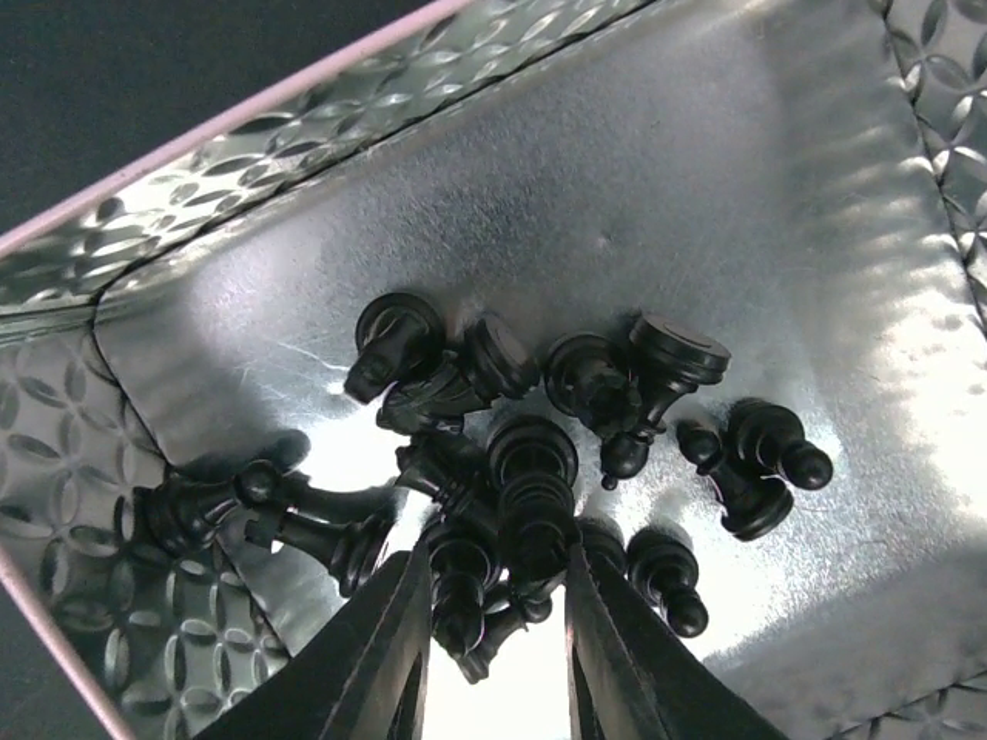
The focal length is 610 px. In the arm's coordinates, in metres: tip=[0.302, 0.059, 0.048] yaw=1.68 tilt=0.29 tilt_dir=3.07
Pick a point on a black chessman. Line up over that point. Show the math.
Black chessman: at (676, 361)
Where the gripper would land: (495, 541)
Error right in the image ≈ 0.034 m
Error up in the image ≈ 0.033 m
Image right, in the arm's axes = (cos(yaw), sin(yaw)) = (cos(1.68), sin(1.68)) = (-0.109, 0.994)
Image up, in the arm's axes = (-sin(yaw), cos(yaw)) = (-0.994, -0.109)
Move = error right * image right + error up * image up = 0.034 * (-0.109, 0.994) + 0.033 * (-0.994, -0.109) = (-0.037, 0.030) m
Target = tip + move = (0.302, 0.059) + (-0.037, 0.030) = (0.265, 0.089) m
Length of the move = sqrt((-0.037)^2 + 0.030^2) = 0.048 m
Lined up already (within 0.02 m)? 0.048 >= 0.02, so no
